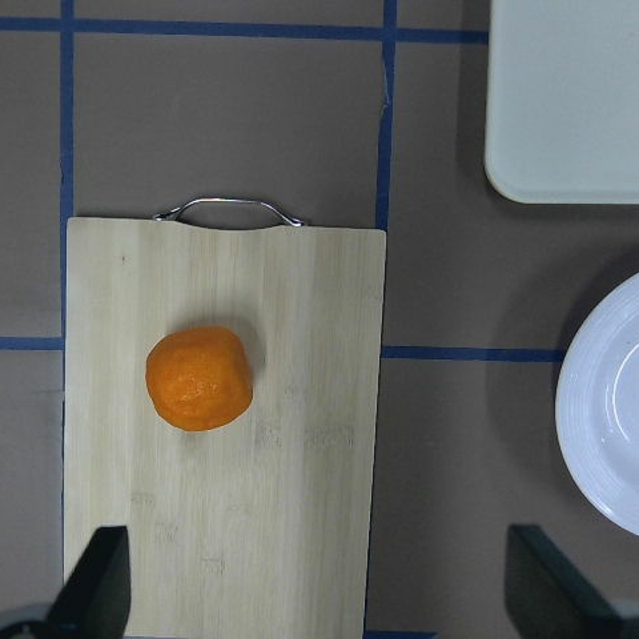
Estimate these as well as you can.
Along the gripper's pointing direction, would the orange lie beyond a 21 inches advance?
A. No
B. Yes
A
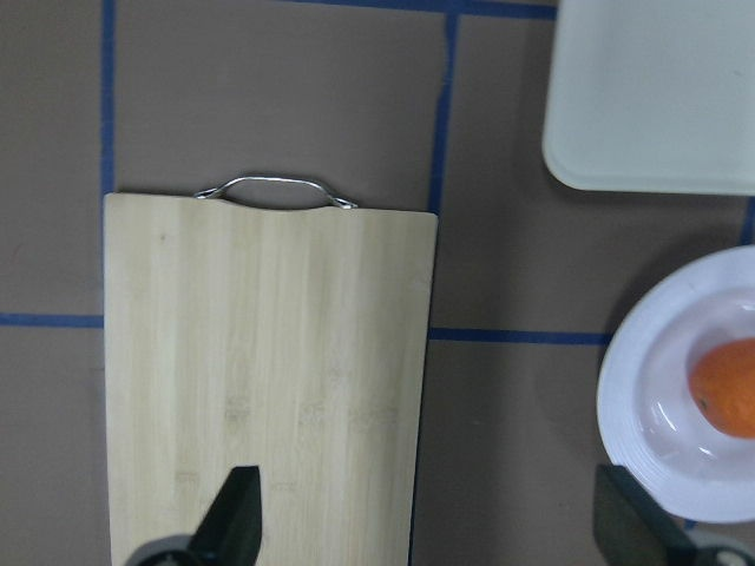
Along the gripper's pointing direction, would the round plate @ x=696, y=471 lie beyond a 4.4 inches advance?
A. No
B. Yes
B
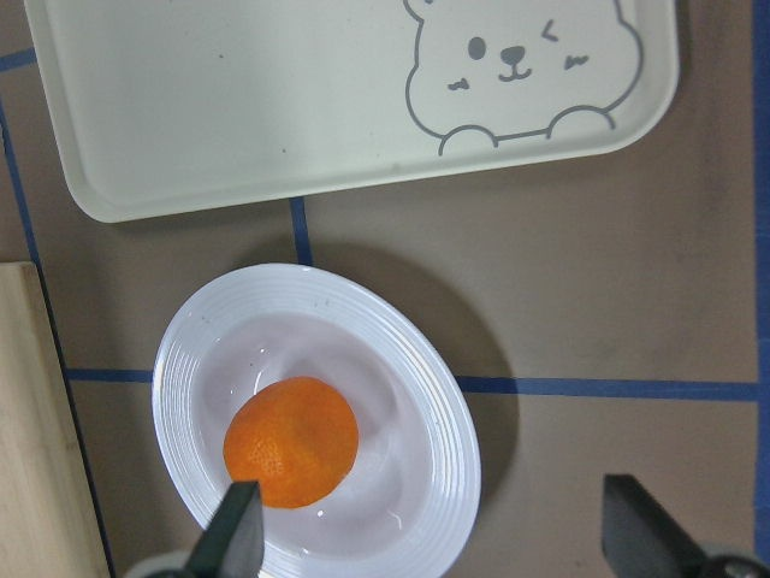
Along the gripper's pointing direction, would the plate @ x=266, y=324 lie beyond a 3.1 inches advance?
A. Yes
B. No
A
